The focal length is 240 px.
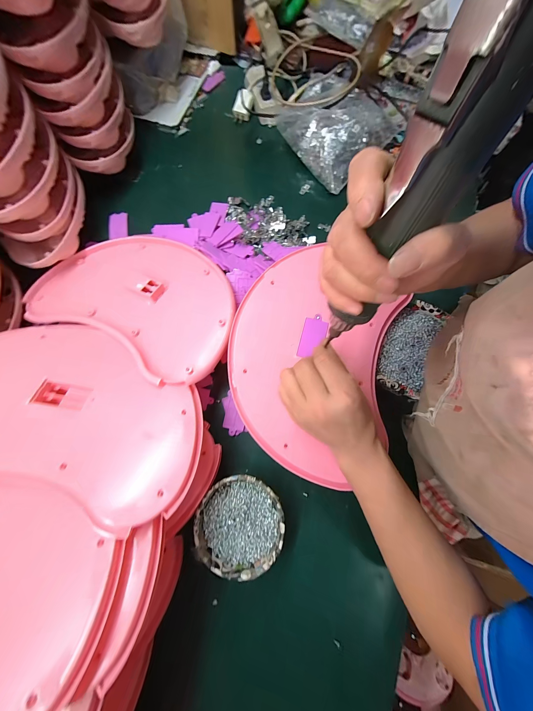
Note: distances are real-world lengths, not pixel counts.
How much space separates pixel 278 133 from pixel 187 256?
0.38 m

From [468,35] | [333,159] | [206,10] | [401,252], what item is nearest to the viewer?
[468,35]

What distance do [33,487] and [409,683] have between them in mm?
1070

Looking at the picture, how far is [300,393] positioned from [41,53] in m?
0.57

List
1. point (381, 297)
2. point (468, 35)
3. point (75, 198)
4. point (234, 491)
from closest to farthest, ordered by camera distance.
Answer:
point (468, 35) < point (381, 297) < point (234, 491) < point (75, 198)

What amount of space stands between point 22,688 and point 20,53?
68.5 cm

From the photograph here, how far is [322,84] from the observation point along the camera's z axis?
0.50 metres

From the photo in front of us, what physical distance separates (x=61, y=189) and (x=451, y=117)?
536mm

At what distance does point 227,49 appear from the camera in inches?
23.00

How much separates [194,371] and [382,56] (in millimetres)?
725

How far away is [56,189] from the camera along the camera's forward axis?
385 millimetres

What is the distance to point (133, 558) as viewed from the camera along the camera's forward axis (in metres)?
0.25

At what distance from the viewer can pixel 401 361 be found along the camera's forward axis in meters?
0.36

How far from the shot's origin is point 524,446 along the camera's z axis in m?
0.16

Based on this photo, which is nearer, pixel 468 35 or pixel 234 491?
pixel 468 35

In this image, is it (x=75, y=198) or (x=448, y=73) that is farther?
(x=75, y=198)

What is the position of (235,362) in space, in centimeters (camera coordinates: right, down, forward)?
(-4.3, 0.9, 32.7)

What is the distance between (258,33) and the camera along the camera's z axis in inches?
21.48

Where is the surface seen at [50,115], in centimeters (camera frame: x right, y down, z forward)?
(-34.0, -37.7, 37.4)

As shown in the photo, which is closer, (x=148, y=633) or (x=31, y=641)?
(x=31, y=641)

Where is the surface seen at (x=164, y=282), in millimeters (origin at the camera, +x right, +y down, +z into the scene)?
(-174, -125, 406)

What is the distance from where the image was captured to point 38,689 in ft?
0.59

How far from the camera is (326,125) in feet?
1.51
